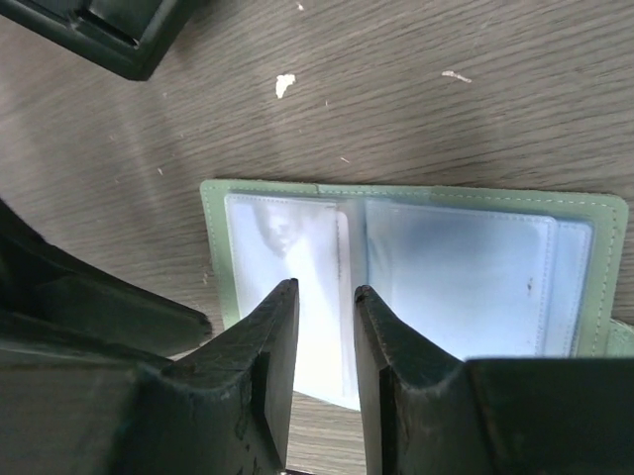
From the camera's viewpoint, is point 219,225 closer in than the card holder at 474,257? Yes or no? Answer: no
